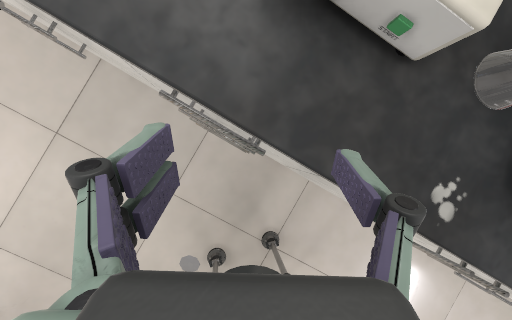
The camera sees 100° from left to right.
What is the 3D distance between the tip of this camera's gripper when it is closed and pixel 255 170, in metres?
1.023

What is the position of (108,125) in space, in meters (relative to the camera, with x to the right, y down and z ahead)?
(-0.720, -0.168, 1.057)

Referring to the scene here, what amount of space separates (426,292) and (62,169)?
6.967 ft

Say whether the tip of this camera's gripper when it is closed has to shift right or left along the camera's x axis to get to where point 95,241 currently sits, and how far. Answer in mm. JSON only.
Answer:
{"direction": "left", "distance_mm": 39}

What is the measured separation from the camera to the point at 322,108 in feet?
0.957

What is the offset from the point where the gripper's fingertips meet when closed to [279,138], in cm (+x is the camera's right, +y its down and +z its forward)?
(3.2, -3.1, 15.4)

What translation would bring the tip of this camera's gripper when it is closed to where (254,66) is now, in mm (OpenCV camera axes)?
(-1, -123, 146)

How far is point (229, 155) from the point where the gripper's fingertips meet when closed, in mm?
1011

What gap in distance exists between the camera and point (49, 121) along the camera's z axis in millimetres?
1024

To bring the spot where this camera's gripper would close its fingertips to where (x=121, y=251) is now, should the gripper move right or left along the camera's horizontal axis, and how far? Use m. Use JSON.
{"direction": "left", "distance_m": 0.035}

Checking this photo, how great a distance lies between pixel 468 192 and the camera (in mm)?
325

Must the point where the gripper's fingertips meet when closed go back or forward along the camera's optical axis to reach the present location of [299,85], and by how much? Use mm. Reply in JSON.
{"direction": "forward", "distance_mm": 154}

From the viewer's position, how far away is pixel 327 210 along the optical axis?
1.214 meters

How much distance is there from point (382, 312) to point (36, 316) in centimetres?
5.3

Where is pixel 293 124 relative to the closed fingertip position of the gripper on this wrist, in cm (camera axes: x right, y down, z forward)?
(5.1, -5.0, 15.5)

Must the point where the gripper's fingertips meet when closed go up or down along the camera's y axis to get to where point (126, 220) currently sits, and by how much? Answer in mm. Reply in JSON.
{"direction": "down", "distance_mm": 24}

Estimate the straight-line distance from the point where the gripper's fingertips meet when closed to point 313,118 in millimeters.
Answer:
186

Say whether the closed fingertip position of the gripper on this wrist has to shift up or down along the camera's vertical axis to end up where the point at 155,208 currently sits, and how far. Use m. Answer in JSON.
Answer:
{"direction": "down", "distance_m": 0.022}

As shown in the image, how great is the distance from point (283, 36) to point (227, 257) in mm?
1127

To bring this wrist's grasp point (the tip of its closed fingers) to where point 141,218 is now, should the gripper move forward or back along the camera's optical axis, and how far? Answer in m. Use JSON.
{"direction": "back", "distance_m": 0.031}
